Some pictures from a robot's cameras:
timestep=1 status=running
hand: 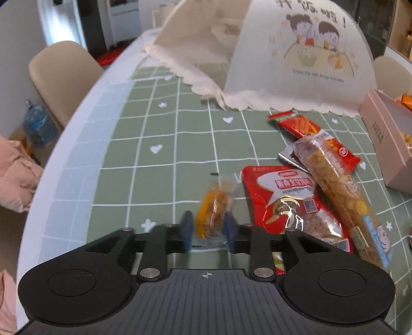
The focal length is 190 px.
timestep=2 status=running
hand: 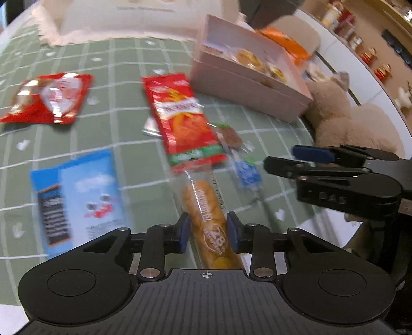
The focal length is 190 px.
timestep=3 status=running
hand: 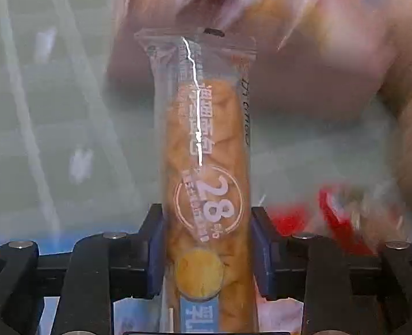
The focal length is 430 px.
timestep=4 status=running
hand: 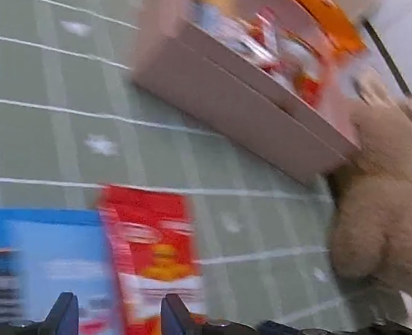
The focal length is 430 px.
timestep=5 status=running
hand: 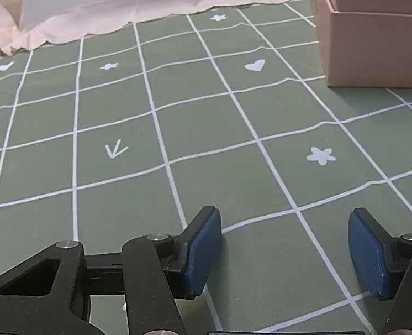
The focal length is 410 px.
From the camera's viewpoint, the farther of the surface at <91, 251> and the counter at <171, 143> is the counter at <171, 143>.
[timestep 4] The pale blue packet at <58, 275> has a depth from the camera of 18.9 cm.
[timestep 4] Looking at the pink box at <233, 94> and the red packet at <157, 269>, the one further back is the pink box.
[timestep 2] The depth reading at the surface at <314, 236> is 8.2 cm.
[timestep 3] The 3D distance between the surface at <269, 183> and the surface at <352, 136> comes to 10.0 cm.
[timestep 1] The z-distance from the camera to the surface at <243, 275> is 6.0 cm.
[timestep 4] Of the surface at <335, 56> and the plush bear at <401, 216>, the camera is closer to the plush bear at <401, 216>.
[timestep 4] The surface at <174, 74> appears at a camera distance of 30.2 cm.
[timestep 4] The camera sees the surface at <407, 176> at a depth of 39.6 cm.
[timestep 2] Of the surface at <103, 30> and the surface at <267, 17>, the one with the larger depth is the surface at <267, 17>.
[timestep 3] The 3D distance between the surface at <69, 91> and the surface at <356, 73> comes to 20.1 cm.
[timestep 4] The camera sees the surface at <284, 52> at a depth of 40.3 cm.
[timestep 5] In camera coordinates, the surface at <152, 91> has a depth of 26.5 cm.
